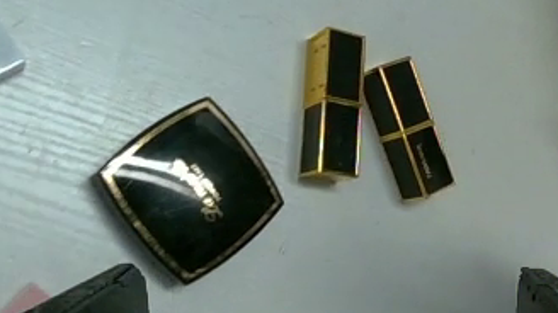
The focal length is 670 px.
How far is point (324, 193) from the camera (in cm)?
34.6
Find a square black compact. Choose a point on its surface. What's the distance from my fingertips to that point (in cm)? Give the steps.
Where the fingertips would meet: pixel (328, 282), depth ≈ 14.9 cm
Square black compact: pixel (189, 184), depth ≈ 29.0 cm
Ahead = object depth − fingertip depth = 29.0 − 14.9 = 14.1 cm
Right of the fingertips ≈ -6.6 cm
Down from the fingertips ≈ -2.7 cm
Distance = √(ahead² + right² + down²) = √(14.1² + (-6.6)² + (-2.7)²) = 15.8 cm
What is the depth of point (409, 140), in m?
0.352
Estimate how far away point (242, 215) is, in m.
0.303
